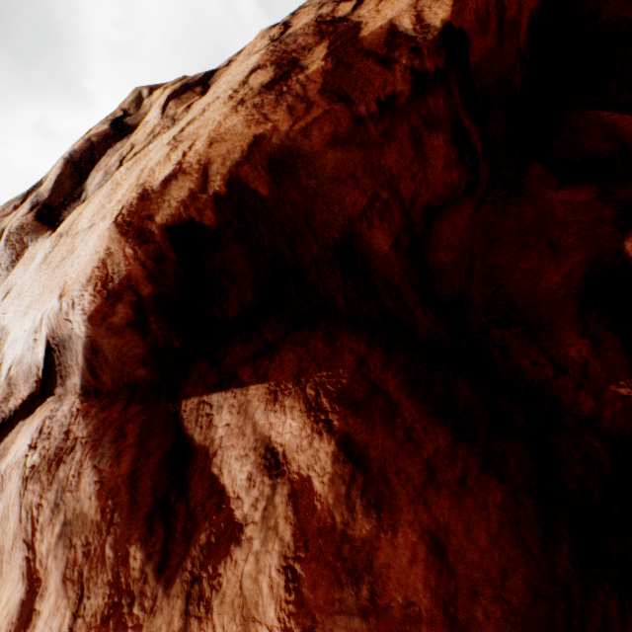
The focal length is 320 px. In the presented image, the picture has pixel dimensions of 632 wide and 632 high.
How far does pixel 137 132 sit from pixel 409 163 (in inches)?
260

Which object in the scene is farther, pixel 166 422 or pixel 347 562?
pixel 166 422

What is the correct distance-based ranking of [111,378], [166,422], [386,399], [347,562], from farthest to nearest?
[111,378] → [166,422] → [386,399] → [347,562]

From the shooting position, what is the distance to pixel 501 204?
3.47 meters

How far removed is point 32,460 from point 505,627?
3866mm

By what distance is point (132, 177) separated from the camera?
13.7 ft

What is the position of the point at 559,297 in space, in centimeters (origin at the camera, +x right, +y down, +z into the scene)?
(219, -16, 284)

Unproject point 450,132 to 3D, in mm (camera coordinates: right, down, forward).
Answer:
(1515, -2058, 3551)

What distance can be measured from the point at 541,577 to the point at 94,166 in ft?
33.3

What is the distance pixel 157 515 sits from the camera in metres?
2.42

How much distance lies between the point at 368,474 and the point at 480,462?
2.84 ft

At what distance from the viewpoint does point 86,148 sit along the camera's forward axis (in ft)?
25.4

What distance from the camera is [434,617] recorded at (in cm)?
180

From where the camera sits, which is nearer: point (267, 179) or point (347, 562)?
point (347, 562)

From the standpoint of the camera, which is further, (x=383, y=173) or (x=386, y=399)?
(x=383, y=173)

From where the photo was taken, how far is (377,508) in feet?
6.79

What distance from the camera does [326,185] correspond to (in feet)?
11.0

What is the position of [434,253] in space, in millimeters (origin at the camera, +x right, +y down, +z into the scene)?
(1254, -666, 3357)

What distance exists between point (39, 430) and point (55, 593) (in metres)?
1.46

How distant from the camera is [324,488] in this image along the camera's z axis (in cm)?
215

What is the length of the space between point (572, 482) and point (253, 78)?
512 centimetres

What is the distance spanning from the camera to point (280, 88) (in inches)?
139

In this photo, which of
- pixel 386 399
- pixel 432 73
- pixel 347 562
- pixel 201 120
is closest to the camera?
pixel 347 562
